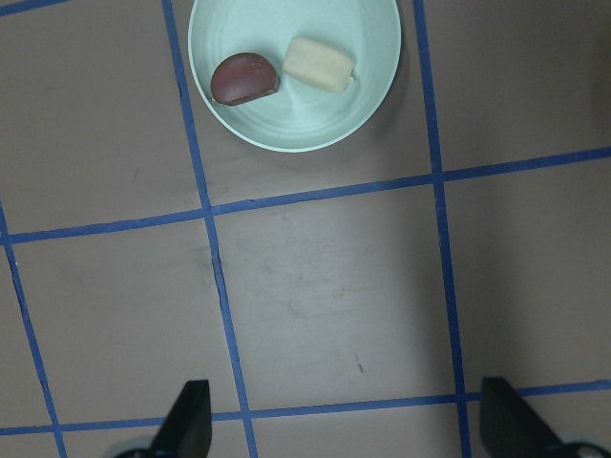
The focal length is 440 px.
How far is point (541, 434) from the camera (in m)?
0.111
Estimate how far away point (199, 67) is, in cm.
42.5
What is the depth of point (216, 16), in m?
0.426
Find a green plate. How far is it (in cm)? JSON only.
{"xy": [300, 118], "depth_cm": 44.0}
